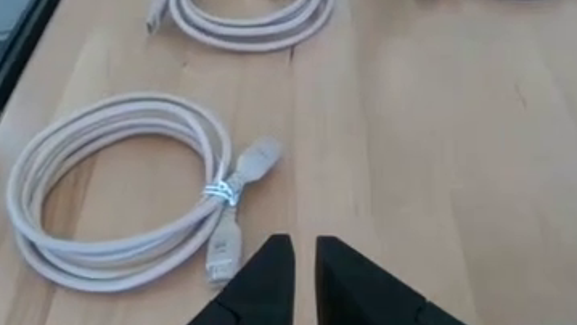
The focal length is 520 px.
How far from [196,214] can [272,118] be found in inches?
4.30

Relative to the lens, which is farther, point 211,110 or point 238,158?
point 211,110

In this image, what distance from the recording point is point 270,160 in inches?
13.22

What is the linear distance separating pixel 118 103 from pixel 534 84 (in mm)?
300

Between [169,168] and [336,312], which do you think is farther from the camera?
[169,168]

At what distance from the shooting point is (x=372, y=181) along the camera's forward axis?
336mm

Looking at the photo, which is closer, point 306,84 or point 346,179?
point 346,179

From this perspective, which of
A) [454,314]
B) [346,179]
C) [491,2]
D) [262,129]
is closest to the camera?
[454,314]

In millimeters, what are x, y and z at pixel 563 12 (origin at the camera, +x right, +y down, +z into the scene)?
(225, -124, 442)

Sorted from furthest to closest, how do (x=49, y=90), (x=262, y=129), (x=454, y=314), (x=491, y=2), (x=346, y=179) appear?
(x=491, y=2) → (x=49, y=90) → (x=262, y=129) → (x=346, y=179) → (x=454, y=314)

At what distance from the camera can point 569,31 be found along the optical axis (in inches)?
16.76

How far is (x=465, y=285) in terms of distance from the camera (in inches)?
11.24

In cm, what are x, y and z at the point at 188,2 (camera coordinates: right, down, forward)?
(-8.7, -13.8, 44.9)

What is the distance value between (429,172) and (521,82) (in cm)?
11.4

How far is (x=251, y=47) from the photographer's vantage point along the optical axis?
0.425 meters

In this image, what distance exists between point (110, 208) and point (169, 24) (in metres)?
0.202

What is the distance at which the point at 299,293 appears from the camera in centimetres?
28.7

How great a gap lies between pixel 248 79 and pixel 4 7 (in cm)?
206.4

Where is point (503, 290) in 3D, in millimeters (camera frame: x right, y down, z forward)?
(114, 68, 283)

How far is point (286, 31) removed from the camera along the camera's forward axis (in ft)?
1.418

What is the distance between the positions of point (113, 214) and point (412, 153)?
0.197 meters

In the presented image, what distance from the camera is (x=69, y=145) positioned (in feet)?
1.147

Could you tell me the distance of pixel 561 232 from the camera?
305 mm
